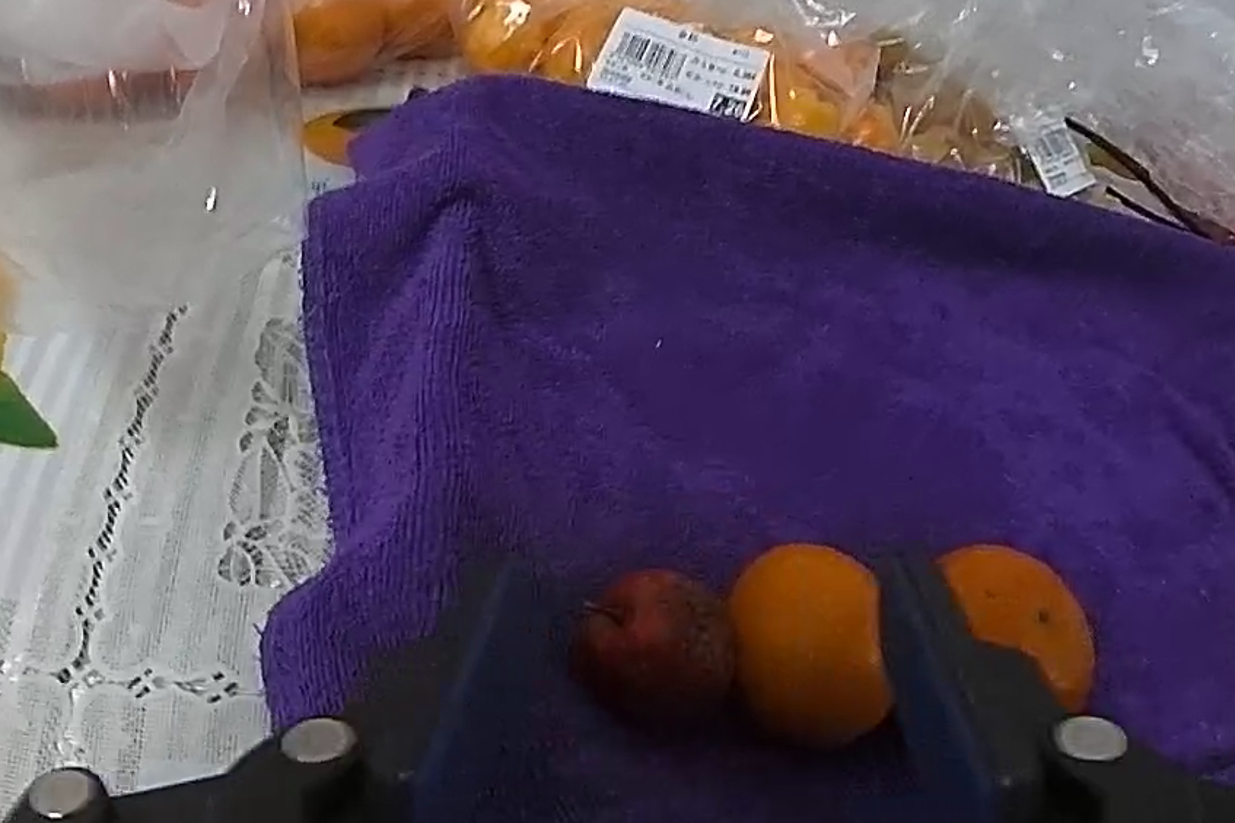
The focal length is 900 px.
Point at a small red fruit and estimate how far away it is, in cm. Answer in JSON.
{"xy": [656, 639], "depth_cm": 13.4}
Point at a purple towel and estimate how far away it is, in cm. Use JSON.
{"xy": [608, 336], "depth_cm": 20.7}
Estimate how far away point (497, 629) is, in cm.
9.8
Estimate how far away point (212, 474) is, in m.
0.159
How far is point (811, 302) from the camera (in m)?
0.255
